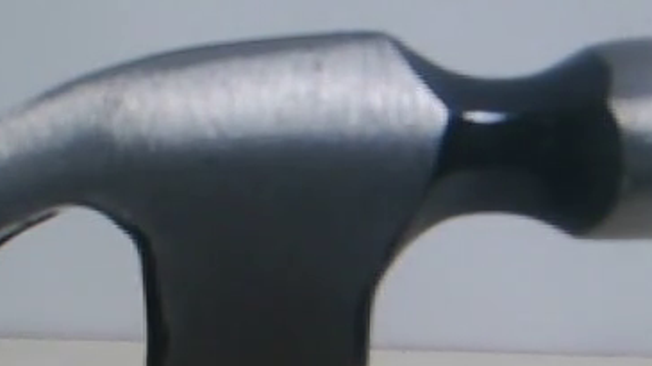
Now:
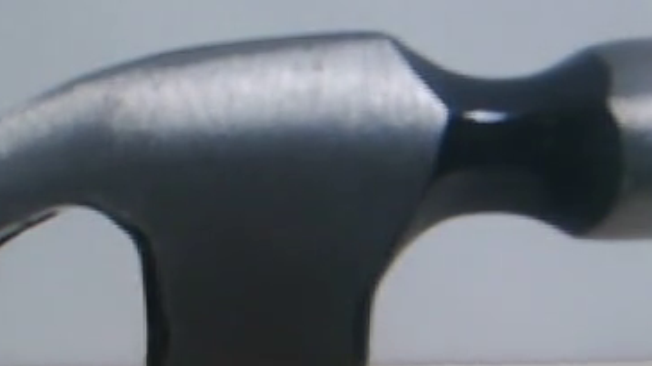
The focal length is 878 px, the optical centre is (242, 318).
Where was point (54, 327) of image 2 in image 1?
[48, 294]
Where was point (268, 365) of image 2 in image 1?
moved
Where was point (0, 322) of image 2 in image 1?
out of view
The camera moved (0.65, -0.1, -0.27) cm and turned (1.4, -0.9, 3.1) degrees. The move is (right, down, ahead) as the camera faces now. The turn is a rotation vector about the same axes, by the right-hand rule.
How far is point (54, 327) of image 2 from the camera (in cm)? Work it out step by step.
Match in image 1: (48, 294)
Lens distortion: small
Corrected for the turn = (48, 294) rotated by (-1.4, 0.9, -3.1) degrees = (62, 326)
Parallax in x = 62 - 54 = 8 px, too small to triangulate
Depth by eye ~ 62.8 cm
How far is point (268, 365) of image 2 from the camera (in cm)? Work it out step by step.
Match in image 1: it moved, so can't triangulate
Depth by eye ~ 9.8 cm
